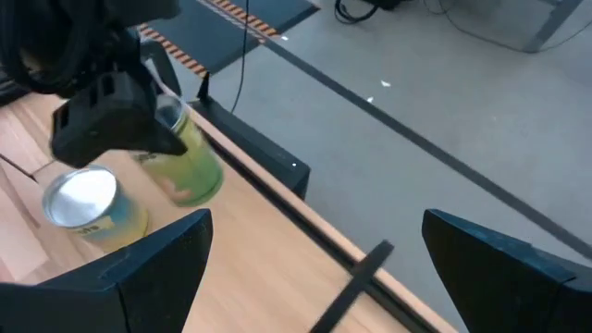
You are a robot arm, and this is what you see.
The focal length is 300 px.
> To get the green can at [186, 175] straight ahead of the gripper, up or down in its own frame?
It's down.
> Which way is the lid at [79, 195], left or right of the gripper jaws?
I'd say left.
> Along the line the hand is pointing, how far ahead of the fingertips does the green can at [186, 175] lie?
0.177 m from the fingertips.
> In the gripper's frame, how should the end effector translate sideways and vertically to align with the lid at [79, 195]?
It's 0.223 m left and 0.073 m down.
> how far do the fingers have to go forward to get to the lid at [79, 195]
Around 0.171 m forward.
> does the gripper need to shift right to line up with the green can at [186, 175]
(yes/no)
No
